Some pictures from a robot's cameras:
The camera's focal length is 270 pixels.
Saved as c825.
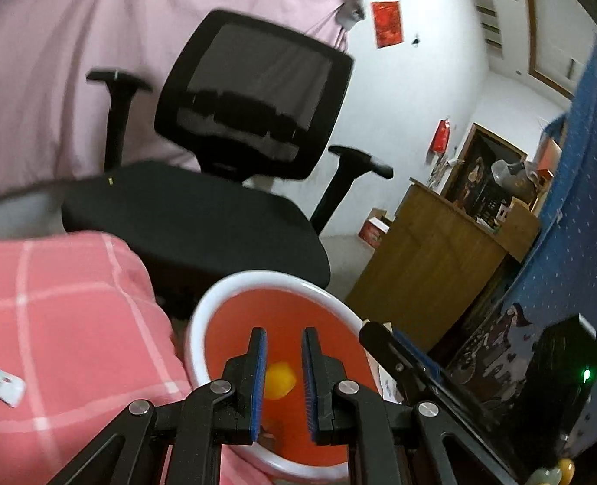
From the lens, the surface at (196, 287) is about 35.5 cm away.
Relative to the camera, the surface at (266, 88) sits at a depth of 62.9 cm.
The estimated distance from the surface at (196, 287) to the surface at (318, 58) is 68.5 cm.
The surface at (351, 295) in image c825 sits 101.4 cm from the camera.
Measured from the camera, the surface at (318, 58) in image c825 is 62.6 cm away.
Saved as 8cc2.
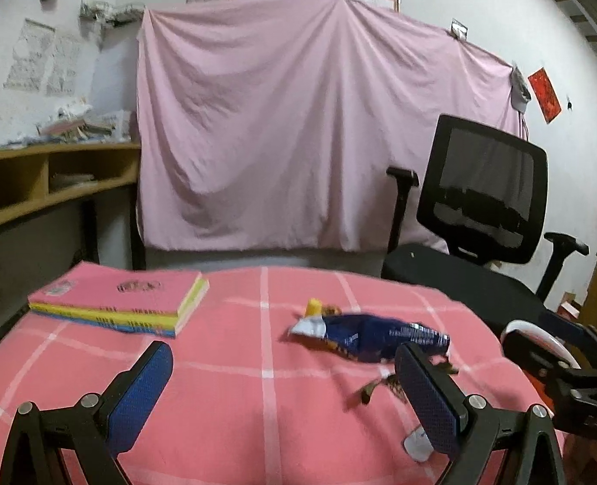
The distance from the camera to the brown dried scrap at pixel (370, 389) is 17.7 cm.
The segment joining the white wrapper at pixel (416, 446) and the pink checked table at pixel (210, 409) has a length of 14.7 cm.
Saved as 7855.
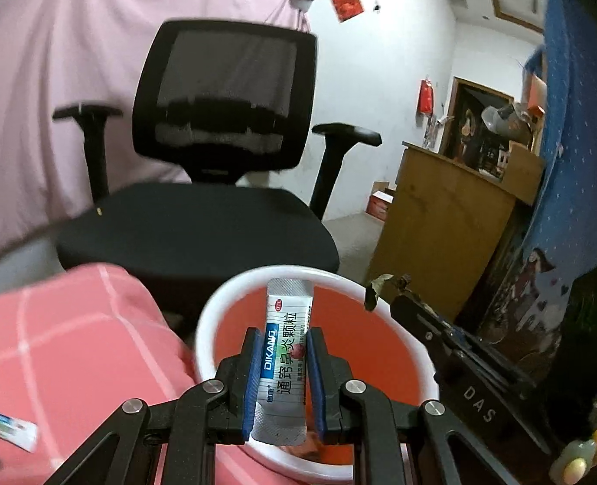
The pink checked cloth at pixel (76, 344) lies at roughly 14.1 cm from the camera.
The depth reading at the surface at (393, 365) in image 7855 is 31.8 cm.
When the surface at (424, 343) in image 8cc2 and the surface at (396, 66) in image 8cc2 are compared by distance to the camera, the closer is the surface at (424, 343) in image 8cc2.
